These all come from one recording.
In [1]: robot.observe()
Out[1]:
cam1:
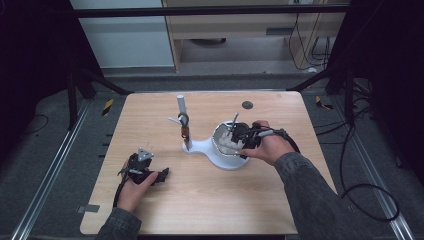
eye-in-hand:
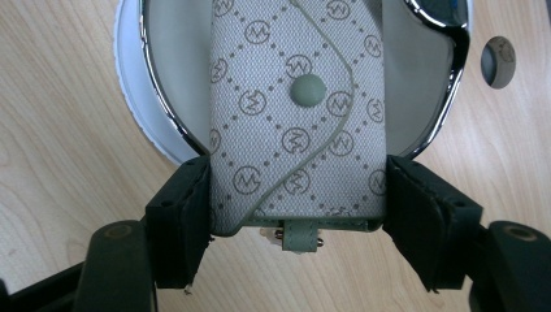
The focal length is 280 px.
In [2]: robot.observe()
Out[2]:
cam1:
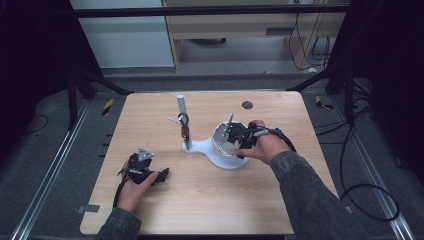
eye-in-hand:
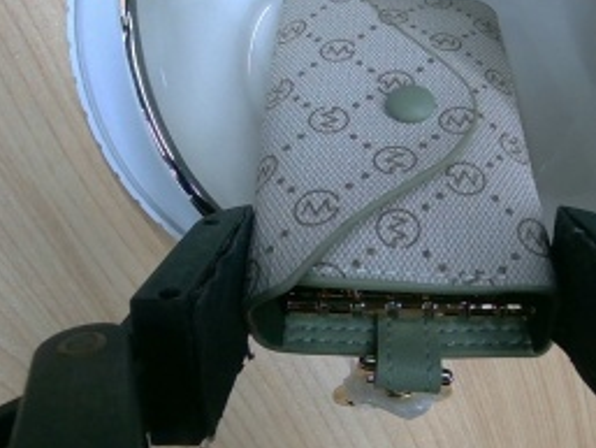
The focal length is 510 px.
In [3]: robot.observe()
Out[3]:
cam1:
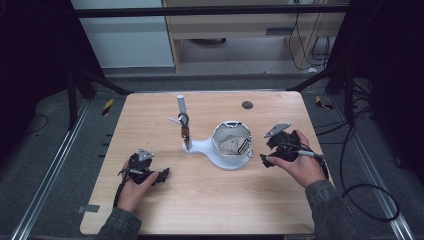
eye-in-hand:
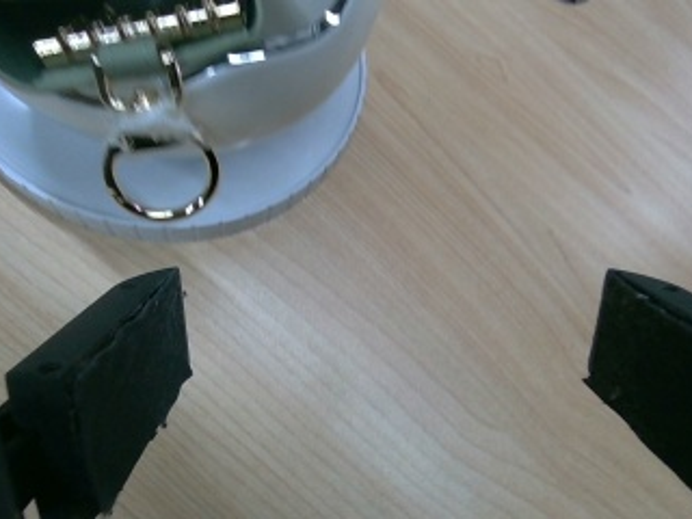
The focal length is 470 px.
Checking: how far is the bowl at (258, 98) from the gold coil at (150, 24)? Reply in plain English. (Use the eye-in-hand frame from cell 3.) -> Measured point to point, the bowl at (258, 98) and the gold coil at (150, 24) are 2.9 cm apart.
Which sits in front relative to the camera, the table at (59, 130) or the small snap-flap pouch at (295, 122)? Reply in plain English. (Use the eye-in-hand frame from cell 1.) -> Of the small snap-flap pouch at (295, 122) and the table at (59, 130), the one nearer the lens is the small snap-flap pouch.
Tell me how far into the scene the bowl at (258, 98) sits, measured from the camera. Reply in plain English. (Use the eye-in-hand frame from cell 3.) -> In camera coordinates, the bowl at (258, 98) has a depth of 12.1 cm.
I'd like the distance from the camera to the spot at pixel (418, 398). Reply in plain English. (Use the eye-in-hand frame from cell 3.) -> The camera is separated from the spot at pixel (418, 398) by 19.2 cm.
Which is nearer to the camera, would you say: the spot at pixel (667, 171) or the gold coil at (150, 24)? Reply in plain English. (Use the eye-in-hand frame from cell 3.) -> Between the gold coil at (150, 24) and the spot at pixel (667, 171), the nearer to the camera turns out to be the gold coil at (150, 24).
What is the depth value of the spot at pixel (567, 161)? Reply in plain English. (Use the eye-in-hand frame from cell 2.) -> The depth of the spot at pixel (567, 161) is 12.9 cm.
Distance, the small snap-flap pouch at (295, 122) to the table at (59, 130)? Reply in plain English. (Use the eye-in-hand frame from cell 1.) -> The direct distance between the small snap-flap pouch at (295, 122) and the table at (59, 130) works out to 14.7 cm.
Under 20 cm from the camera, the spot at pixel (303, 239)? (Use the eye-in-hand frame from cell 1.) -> Yes.
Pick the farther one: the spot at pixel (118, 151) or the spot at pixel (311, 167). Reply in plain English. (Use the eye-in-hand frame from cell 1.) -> From the camera's viewpoint, the farther of the spot at pixel (118, 151) and the spot at pixel (311, 167) is the spot at pixel (118, 151).
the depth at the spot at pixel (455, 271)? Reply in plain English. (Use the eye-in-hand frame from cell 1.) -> The spot at pixel (455, 271) is at a depth of 6.8 cm.
